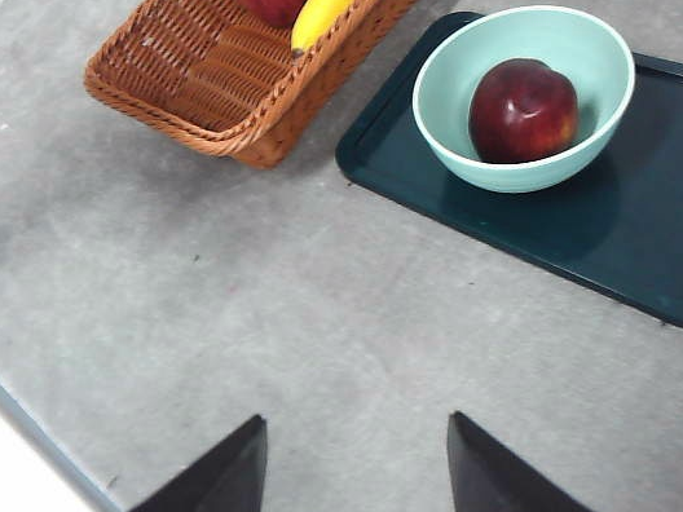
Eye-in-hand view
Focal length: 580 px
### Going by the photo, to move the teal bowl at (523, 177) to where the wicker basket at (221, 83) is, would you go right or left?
Left.

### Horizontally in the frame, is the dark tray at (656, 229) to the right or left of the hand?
Right.

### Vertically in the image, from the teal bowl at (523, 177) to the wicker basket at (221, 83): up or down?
Up.

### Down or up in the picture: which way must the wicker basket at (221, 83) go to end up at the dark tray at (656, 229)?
Down.

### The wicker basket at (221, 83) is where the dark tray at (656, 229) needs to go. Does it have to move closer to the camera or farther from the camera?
Farther.

